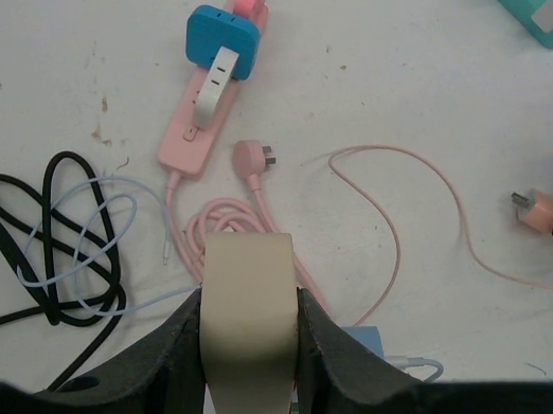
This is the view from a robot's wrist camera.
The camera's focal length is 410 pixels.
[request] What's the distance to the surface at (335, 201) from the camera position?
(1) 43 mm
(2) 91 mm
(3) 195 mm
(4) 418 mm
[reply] 4
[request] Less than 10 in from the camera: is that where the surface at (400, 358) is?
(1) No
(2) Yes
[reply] 1
